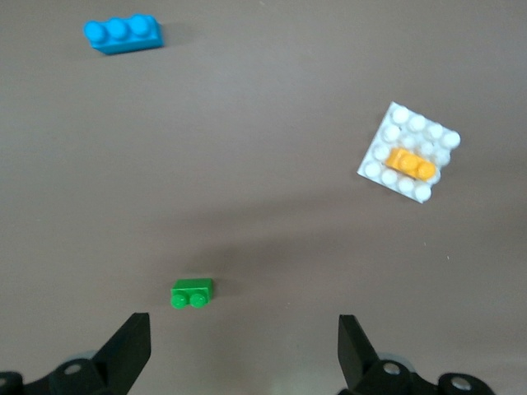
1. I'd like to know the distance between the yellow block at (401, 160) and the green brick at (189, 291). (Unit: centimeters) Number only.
40.8
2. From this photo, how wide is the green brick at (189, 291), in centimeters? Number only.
6.7
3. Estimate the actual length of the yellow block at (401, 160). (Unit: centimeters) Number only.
7.2
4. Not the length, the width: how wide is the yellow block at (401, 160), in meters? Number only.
0.033
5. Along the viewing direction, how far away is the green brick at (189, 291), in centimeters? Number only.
53.5
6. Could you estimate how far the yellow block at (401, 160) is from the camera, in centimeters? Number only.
50.8
